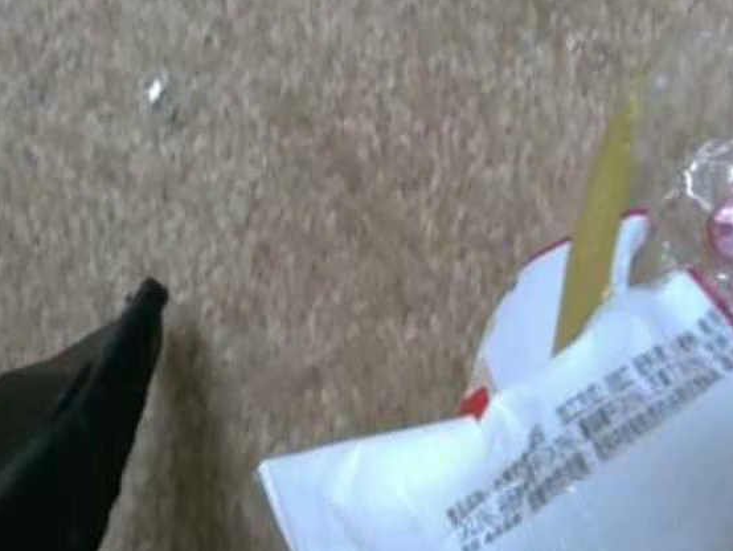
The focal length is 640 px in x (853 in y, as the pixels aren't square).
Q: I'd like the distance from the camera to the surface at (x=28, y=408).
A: approx. 0.087 m
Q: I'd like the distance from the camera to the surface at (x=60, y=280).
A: approx. 0.139 m
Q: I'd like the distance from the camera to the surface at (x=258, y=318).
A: approx. 0.135 m
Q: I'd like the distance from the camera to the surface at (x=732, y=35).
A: approx. 0.154 m
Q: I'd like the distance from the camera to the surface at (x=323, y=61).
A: approx. 0.151 m
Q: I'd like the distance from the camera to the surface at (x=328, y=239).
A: approx. 0.140 m
